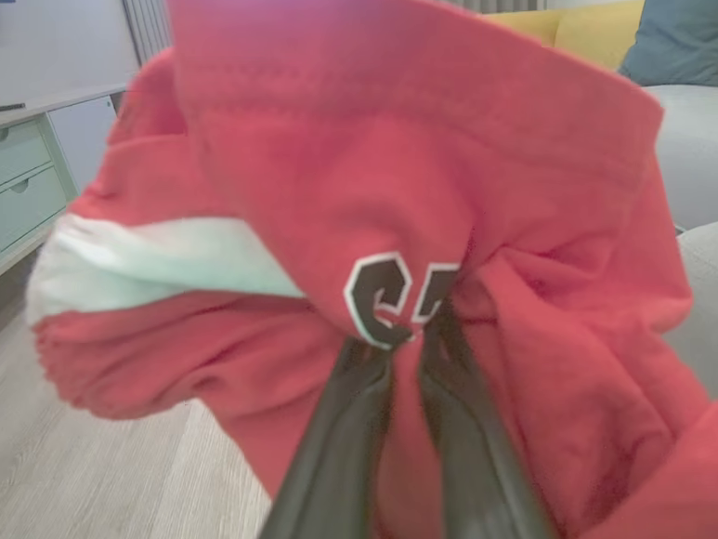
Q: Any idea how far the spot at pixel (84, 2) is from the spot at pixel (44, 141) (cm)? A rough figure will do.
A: That's roughly 154 centimetres.
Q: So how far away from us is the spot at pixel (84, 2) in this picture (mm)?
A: The spot at pixel (84, 2) sits about 2535 millimetres away.
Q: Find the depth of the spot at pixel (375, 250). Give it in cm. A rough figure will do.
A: About 8 centimetres.
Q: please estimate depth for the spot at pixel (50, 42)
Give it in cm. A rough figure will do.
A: 219 centimetres or so.
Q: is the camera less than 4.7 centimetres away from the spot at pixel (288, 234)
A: No.
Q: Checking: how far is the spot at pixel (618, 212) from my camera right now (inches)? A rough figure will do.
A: Depth: 3 inches.
